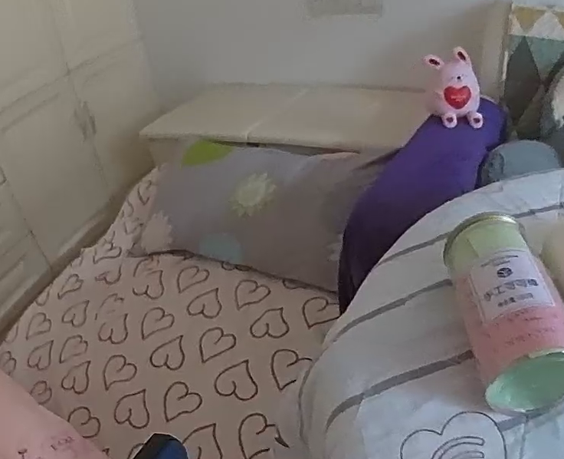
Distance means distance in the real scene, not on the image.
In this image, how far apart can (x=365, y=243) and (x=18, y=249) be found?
139.4 centimetres

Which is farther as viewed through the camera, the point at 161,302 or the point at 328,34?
the point at 328,34

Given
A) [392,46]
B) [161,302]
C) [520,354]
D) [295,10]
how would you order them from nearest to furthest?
[520,354] < [161,302] < [392,46] < [295,10]

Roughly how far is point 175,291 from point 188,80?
108.8 cm

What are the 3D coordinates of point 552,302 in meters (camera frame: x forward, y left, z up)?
(0.239, -0.155, -0.039)

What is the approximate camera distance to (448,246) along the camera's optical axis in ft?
1.060

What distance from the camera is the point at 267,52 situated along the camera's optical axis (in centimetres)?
160.1

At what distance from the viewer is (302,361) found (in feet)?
2.781

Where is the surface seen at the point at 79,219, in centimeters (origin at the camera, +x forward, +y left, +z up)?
(177.6, 81.7, 6.2)

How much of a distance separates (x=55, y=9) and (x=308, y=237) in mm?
1334

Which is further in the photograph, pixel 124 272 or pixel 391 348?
pixel 124 272

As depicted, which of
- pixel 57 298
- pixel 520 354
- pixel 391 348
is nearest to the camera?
pixel 520 354

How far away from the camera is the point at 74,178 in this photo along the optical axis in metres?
1.726

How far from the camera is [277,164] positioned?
114.7 cm

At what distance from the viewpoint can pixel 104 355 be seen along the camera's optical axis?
3.225 feet

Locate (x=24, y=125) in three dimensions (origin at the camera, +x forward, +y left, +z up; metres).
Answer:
(1.494, 0.939, 0.397)

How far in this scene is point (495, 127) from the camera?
3.058 ft

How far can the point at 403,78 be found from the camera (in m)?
1.383

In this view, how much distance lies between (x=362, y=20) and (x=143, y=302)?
3.329 ft

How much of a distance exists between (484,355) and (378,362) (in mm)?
82

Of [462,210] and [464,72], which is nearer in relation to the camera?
[462,210]

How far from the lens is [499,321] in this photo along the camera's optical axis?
0.794ft

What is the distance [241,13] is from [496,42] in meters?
0.926
